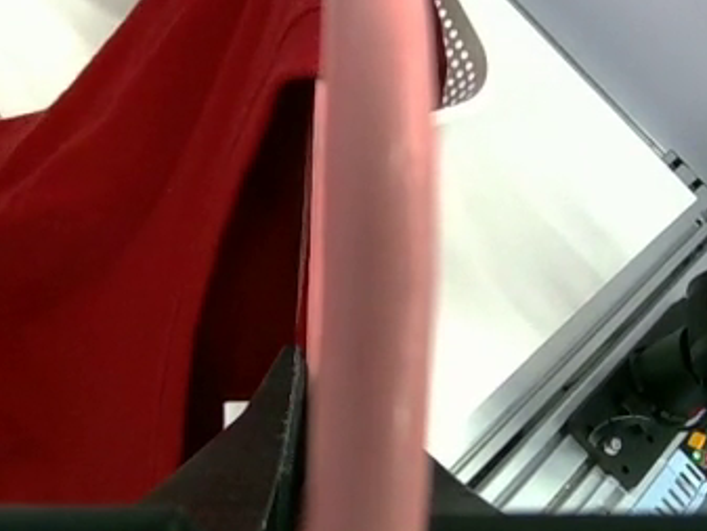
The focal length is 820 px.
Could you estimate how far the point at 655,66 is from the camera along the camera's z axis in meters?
0.886

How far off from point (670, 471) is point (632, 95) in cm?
44.5

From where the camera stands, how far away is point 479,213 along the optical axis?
71.0cm

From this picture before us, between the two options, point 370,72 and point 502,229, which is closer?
point 370,72

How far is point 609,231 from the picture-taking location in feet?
2.495

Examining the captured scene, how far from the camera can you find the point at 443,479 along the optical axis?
88 mm

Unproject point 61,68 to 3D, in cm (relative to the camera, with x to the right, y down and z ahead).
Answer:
(-22.4, -15.1, 61.9)

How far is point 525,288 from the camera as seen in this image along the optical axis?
68.9 centimetres

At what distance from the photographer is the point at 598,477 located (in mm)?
623

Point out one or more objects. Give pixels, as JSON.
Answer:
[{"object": "shirt", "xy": [15, 280]}, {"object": "light-pink hanger", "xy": [368, 173]}]

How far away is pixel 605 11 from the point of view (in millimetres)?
894

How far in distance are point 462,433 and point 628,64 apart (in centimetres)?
51.2

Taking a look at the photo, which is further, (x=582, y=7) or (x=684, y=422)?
(x=582, y=7)

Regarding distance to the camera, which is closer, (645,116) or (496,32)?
(496,32)

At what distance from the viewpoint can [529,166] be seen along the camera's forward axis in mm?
760

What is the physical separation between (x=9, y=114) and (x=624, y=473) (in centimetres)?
52.1

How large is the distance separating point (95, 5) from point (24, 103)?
0.137 metres

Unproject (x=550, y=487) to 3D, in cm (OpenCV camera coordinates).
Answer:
(14.4, 16.3, 60.4)
